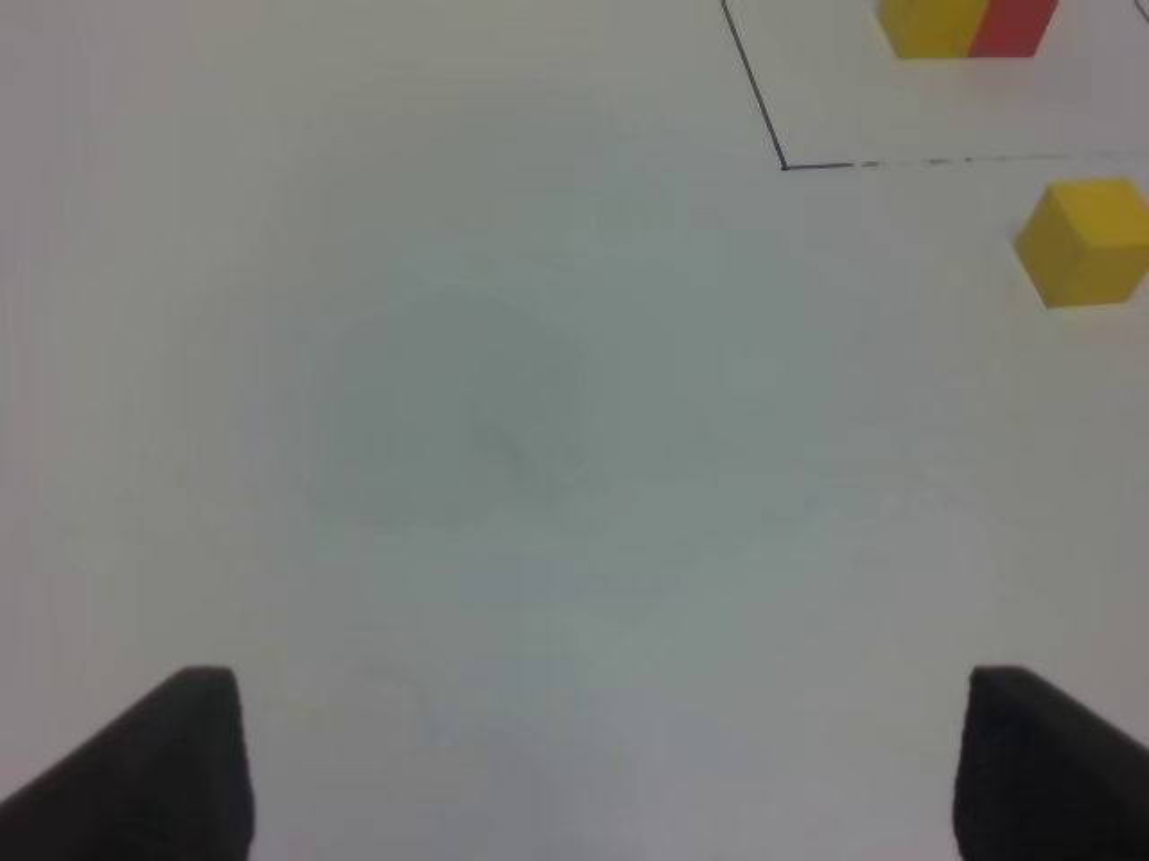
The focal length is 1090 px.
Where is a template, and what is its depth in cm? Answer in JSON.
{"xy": [862, 117], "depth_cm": 55.9}
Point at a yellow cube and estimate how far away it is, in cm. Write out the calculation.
Location: (1081, 241)
Edge pixels: (1082, 180), (1082, 305)
Size in pixels = 305 - 180 = 125 px
Physical size ≈ 5.4 cm
Depth = focal length × physical size / size in pixels = 1090 × 5.4 / 125 = 47.1 cm
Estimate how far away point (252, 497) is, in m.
0.422
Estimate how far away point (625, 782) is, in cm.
36.3
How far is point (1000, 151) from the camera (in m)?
0.546
